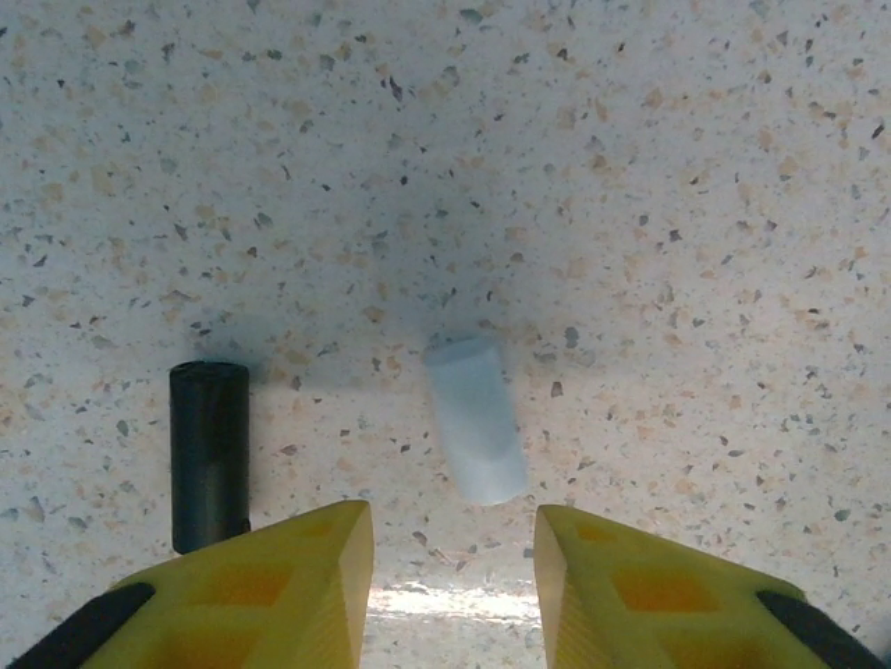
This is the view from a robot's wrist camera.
<question>To move the view from the white cap located at (476, 418) over to the black cap located at (209, 453), should the camera pan left or right?
a) right
b) left</question>
<answer>b</answer>
<question>If the photo were flipped vertically, which side would the black cap located at (209, 453) be on, left or right?
a) left
b) right</question>
<answer>a</answer>
